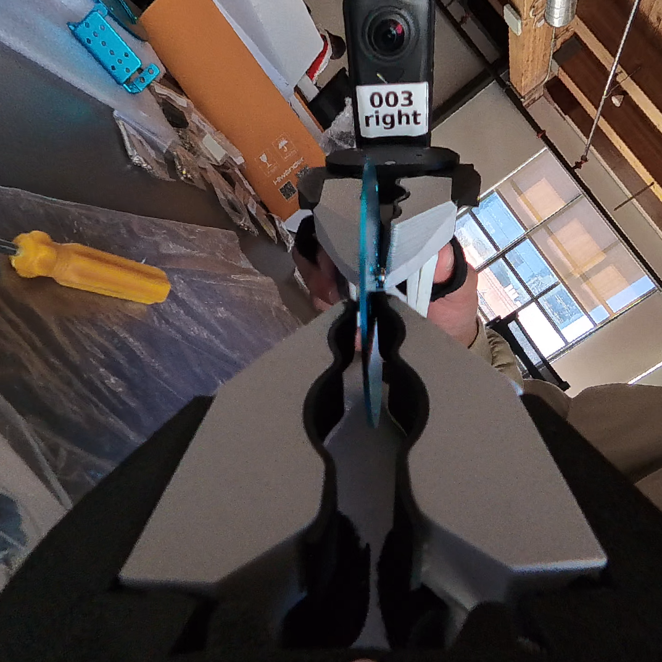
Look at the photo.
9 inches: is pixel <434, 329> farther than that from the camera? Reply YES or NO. NO
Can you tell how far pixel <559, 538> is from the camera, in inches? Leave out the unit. 2.6
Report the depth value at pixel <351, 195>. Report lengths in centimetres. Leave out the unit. 22.2
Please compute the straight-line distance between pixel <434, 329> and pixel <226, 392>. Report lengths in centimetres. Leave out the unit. 4.9
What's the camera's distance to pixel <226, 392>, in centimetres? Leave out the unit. 9.8
